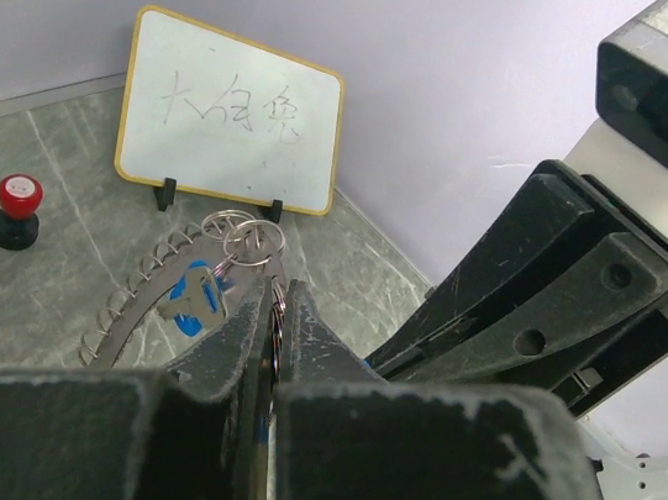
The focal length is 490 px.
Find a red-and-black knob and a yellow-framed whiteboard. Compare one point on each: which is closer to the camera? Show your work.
Red-and-black knob: at (15, 222), depth ≈ 45.3 cm
Yellow-framed whiteboard: at (232, 117), depth ≈ 62.4 cm
Depths: 45.3 < 62.4
Answer: red-and-black knob
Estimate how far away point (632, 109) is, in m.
0.150
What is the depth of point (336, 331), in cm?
61.7
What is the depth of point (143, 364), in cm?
46.8
